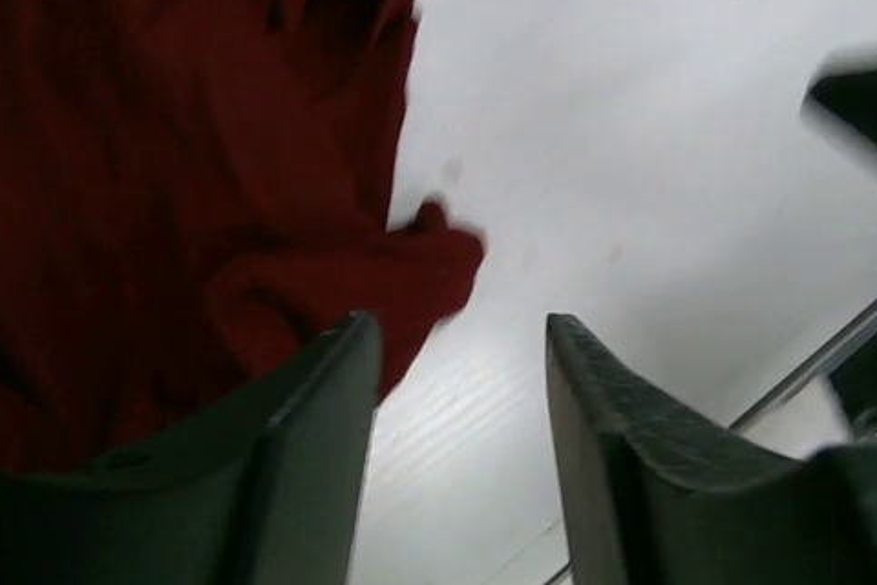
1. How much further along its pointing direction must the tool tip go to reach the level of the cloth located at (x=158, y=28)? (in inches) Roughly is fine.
around 4 in
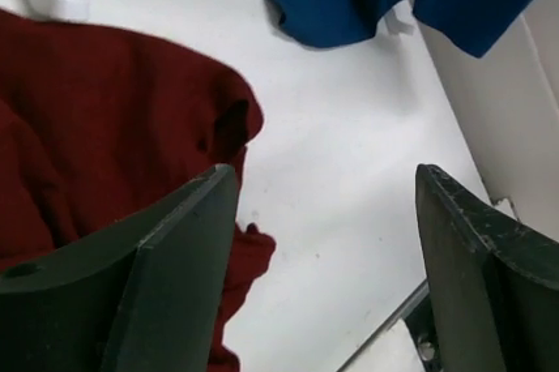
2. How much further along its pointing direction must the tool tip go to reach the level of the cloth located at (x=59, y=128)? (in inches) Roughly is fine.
around 4 in
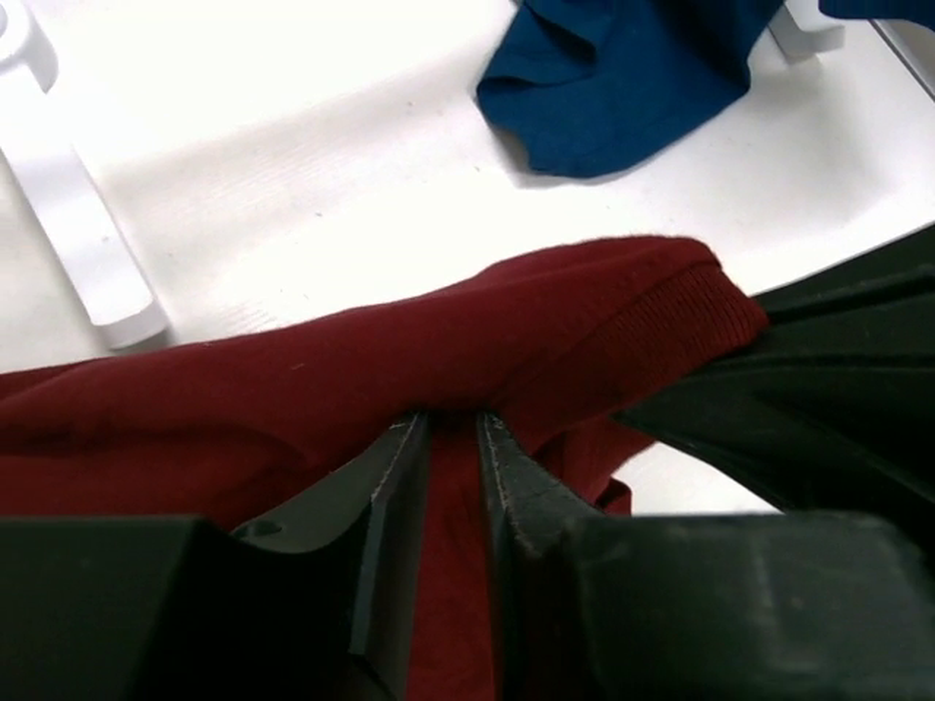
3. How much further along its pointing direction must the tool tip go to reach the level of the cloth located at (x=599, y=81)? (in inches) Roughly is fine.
around 12 in
